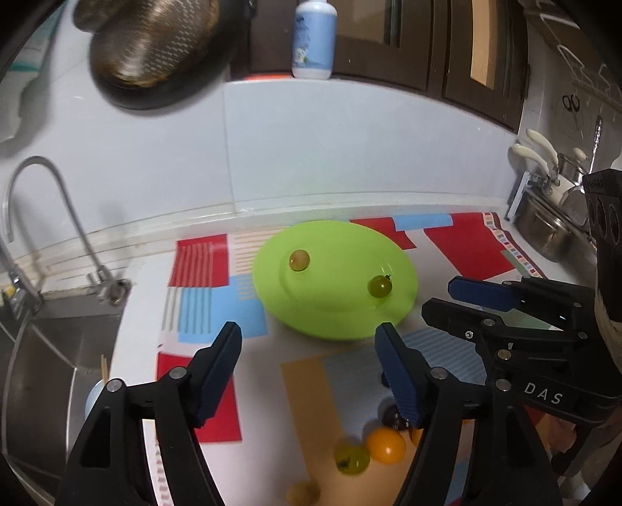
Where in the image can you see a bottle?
(314, 39)

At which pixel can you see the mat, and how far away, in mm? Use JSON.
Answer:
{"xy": [202, 304], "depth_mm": 275}

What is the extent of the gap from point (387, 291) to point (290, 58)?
370mm

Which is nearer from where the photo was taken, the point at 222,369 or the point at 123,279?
the point at 222,369

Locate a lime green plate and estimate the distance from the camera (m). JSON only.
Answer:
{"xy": [338, 245], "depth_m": 0.360}

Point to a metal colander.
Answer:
(156, 51)

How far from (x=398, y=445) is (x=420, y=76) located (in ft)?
1.805

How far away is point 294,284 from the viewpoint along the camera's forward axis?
30.2 cm

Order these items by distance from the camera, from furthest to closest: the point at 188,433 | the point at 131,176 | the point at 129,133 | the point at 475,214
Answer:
the point at 475,214 → the point at 131,176 → the point at 129,133 → the point at 188,433

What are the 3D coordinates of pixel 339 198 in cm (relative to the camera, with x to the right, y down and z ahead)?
(5.2, -11.1, 38.9)

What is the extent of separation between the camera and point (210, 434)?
0.534ft

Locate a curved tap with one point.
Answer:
(69, 205)

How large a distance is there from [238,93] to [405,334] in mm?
366

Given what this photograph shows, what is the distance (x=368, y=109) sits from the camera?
0.962ft

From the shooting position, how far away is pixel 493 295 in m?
0.131

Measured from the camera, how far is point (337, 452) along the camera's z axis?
0.154 meters

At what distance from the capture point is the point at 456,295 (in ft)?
0.522

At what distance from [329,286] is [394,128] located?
27.1 centimetres

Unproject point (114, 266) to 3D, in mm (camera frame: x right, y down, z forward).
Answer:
(-342, 5, 318)

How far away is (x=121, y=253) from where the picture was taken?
326mm

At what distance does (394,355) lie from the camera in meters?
0.089

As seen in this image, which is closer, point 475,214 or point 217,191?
point 217,191
